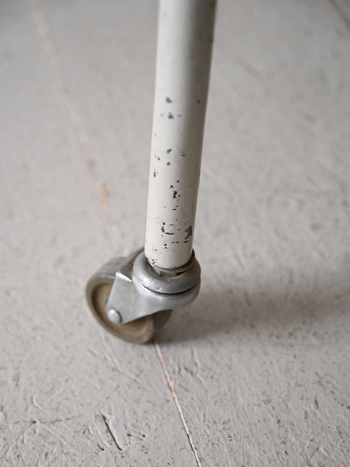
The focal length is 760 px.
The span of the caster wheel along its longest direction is 1.9in.
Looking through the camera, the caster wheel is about 16.6in away.
